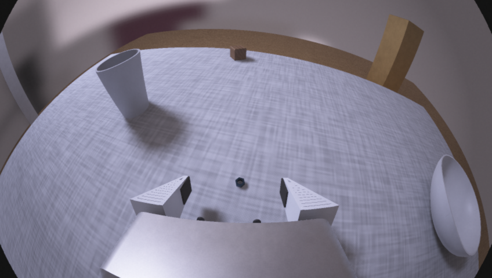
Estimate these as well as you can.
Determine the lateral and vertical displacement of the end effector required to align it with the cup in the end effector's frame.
17.0 centimetres to the left / 11.1 centimetres up.

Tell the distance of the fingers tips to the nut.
3.0 centimetres.

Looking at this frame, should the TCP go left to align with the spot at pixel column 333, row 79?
Nope.

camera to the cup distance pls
19.3 centimetres.

